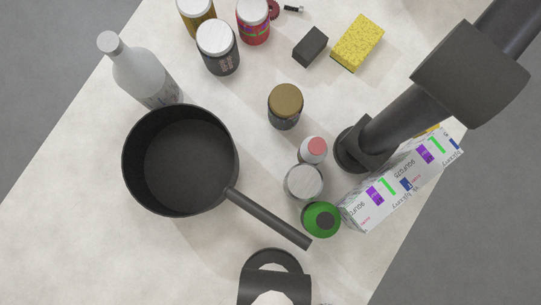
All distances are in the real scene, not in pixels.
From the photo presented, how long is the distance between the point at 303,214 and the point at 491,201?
1.05m

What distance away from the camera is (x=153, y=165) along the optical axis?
2.702ft

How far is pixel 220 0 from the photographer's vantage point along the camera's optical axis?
0.87 metres

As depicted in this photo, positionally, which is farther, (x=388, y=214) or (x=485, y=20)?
(x=388, y=214)

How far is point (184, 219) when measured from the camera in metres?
0.81

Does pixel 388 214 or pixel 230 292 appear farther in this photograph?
pixel 230 292

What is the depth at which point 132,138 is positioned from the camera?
2.420 ft

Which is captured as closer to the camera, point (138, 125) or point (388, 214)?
point (388, 214)

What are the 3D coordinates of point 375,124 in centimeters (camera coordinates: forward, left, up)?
(59.6, -15.1, 4.1)

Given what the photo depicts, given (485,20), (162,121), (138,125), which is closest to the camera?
(485,20)

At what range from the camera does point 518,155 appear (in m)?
1.51

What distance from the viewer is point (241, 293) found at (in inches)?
22.35

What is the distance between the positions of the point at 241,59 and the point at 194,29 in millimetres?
116

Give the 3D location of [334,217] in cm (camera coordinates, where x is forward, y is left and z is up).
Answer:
(70.2, -10.9, -11.0)

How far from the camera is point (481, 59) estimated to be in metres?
0.36

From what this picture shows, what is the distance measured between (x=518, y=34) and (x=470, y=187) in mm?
1243

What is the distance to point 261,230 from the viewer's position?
81.2 cm

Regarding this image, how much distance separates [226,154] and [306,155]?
0.19m

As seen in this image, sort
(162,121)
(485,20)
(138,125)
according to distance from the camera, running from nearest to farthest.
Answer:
(485,20) → (138,125) → (162,121)

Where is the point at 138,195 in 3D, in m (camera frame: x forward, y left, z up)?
(0.730, 0.233, -0.075)

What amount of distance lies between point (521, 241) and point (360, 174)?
100.7cm

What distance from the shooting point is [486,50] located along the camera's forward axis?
36.6 centimetres

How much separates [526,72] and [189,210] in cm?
61.8
